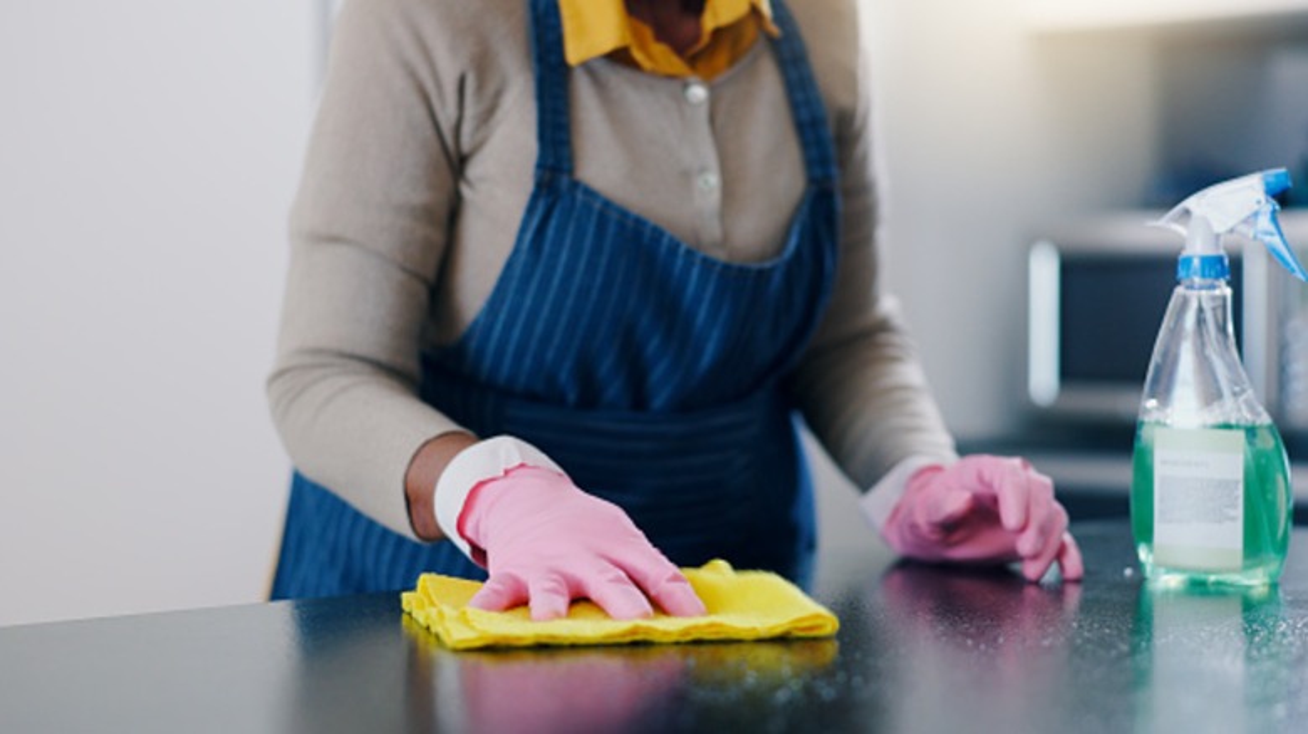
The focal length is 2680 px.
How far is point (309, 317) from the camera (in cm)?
198.1
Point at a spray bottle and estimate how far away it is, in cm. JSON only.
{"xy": [1211, 411], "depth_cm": 179.0}
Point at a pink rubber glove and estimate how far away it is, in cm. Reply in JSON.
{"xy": [565, 550], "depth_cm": 165.0}
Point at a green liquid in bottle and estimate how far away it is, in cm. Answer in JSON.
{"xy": [1255, 506], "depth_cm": 177.5}
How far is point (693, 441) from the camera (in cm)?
212.4
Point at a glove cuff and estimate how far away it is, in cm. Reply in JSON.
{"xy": [475, 475], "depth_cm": 178.3}
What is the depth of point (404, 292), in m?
1.996
